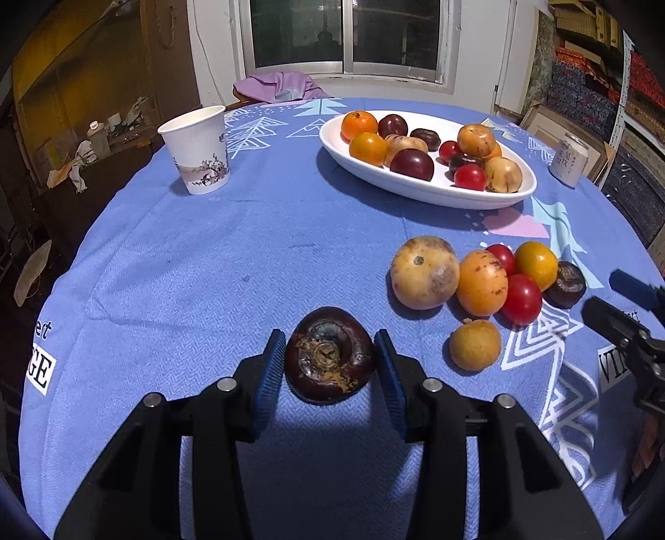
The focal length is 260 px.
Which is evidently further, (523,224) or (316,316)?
(523,224)

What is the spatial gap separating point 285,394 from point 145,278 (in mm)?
141

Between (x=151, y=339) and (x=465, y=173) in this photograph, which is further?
(x=465, y=173)

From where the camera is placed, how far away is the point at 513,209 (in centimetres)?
21.8

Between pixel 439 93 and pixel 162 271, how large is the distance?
1.54 meters

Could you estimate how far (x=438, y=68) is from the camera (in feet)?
3.32

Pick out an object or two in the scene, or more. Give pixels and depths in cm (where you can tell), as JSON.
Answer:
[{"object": "dark brown water chestnut", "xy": [331, 355]}, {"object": "paper cup", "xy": [198, 150], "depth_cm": 20.3}, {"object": "purple cloth", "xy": [283, 87], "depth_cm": 84.1}]

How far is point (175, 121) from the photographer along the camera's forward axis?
207 mm

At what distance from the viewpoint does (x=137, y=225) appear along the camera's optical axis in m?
0.20

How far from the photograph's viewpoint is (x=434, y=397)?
67 millimetres

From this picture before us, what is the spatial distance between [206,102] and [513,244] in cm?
150.7

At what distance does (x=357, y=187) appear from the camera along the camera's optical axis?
234mm

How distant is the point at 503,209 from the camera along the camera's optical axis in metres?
0.22

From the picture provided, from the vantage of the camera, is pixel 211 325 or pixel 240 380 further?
pixel 211 325

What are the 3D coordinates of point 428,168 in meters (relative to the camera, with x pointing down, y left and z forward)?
(-0.089, -0.084, 0.190)

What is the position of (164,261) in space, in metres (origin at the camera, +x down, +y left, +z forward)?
(-0.010, 0.131, 0.174)

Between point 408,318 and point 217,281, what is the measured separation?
0.12 meters

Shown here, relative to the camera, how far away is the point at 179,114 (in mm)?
867
